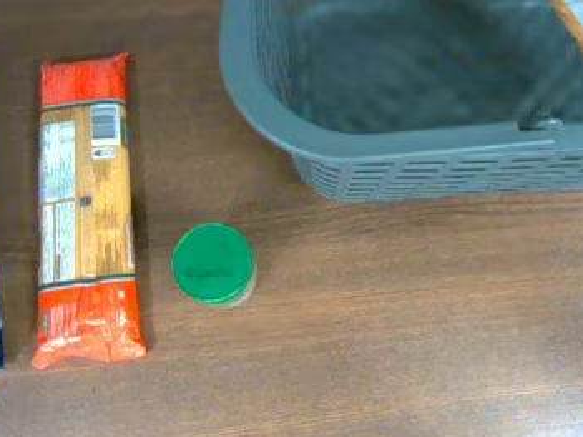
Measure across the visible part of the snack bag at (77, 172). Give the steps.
Physical size: about 29.2 cm
Endpoints: (70, 63), (89, 357)
Size in the image = sqrt((89 - 70)^2 + (357 - 63)^2) = 295 px
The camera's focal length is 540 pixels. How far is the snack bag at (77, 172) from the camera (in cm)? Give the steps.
Depth = focal length * physical size / size in the image = 540 * 29.2 / 295 = 53.5 cm
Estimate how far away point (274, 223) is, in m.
0.544
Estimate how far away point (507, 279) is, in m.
0.536
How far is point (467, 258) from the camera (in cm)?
54.2
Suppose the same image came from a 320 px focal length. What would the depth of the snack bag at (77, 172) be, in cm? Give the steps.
Depth = focal length * physical size / size in the image = 320 * 29.2 / 295 = 31.7 cm
